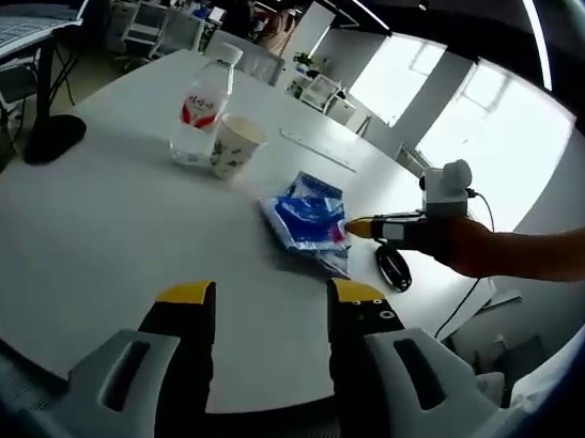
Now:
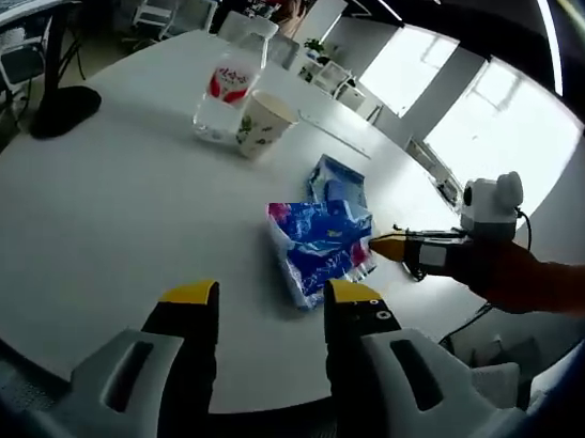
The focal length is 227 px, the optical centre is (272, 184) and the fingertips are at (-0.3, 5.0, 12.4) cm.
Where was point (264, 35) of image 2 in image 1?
[230, 61]
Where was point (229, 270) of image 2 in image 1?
[214, 275]
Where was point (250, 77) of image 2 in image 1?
[218, 103]
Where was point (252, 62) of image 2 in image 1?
[220, 88]
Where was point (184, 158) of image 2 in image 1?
[163, 181]
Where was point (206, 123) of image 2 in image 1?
[181, 148]
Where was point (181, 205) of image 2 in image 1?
[158, 224]
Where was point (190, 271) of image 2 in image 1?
[171, 281]
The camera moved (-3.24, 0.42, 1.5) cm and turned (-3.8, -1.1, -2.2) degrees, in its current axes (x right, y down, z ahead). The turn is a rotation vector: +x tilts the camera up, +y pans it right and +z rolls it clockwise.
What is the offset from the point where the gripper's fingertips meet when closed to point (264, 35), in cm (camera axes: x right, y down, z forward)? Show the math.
Match in image 1: (230, 61)
Lens distortion: too large to triangulate
Estimated depth ≈ 21.8 cm
Right of the camera ≈ -0.8 cm
Down from the camera ≈ -16.9 cm
From the fingertips = (right, down, depth) - fingertips = (-0.8, -16.9, 21.8) - (-0.3, 5.0, 12.4) = (-0.5, -21.9, 9.4) cm
Between the fingers? no
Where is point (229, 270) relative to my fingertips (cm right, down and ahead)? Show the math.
Match in image 1: (214, 275)
Lens distortion: too large to triangulate
Estimated depth ≈ 18.3 cm
Right of the camera ≈ -3.7 cm
Down from the camera ≈ 7.5 cm
From the fingertips = (right, down, depth) - fingertips = (-3.7, 7.5, 18.3) - (-0.3, 5.0, 12.4) = (-3.4, 2.5, 5.9) cm
Between the fingers? no
